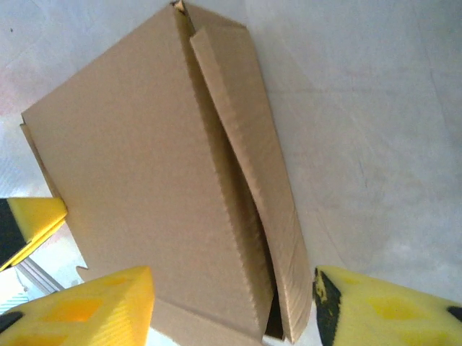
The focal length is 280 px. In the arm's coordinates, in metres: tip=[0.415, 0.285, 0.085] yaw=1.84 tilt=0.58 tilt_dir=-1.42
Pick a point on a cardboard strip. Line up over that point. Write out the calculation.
Cardboard strip: at (224, 48)
Spot straight below the gripper: (283, 223)
Offset right in the picture ≈ -0.026 m
Offset up in the picture ≈ 0.071 m
Picture right, in the arm's axes = (cos(yaw), sin(yaw)) = (cos(1.84), sin(1.84)) = (-0.266, 0.964)
Picture up, in the arm's axes = (-sin(yaw), cos(yaw)) = (-0.964, -0.266)
Move = offset right · picture right + offset up · picture up = -0.026 · (-0.266, 0.964) + 0.071 · (-0.964, -0.266) = (-0.062, -0.044) m
Target = tip + move = (0.415, 0.285) + (-0.062, -0.044) = (0.353, 0.241) m
Distance to move = √((-0.062)² + (-0.044)²) = 0.076 m
Lined up already (within 0.02 m)? 0.076 ≥ 0.02, so no
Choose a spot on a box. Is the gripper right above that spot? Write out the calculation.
Box: at (156, 144)
Spot straight below the gripper: (283, 223)
Offset right in the picture ≈ -0.061 m
Offset up in the picture ≈ 0.030 m
Picture right, in the arm's axes = (cos(yaw), sin(yaw)) = (cos(1.84), sin(1.84)) = (-0.266, 0.964)
Picture up, in the arm's axes = (-sin(yaw), cos(yaw)) = (-0.964, -0.266)
Move = offset right · picture right + offset up · picture up = -0.061 · (-0.266, 0.964) + 0.030 · (-0.964, -0.266) = (-0.013, -0.067) m
Target = tip + move = (0.415, 0.285) + (-0.013, -0.067) = (0.402, 0.218) m
Distance to move = √((-0.013)² + (-0.067)²) = 0.068 m
Lined up (within 0.02 m)? 0.068 ≥ 0.02, so no
